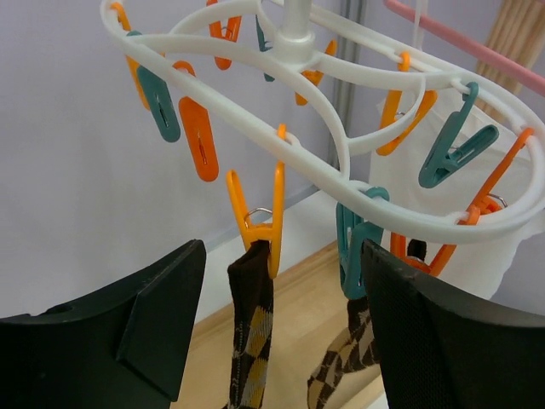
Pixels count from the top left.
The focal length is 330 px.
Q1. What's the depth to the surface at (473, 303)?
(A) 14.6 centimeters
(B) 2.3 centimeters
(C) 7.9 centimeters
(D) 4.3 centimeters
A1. (C)

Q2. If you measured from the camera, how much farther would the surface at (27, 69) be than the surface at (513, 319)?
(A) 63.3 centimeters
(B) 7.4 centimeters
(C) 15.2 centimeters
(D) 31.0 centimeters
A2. (D)

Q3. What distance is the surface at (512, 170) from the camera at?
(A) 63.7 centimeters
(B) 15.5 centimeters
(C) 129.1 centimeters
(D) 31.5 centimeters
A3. (D)

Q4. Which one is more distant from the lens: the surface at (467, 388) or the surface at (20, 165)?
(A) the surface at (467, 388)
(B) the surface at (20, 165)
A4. (B)

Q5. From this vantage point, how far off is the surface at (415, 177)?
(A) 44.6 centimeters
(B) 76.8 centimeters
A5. (A)

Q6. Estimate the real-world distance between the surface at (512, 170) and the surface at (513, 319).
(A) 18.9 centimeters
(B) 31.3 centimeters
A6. (B)

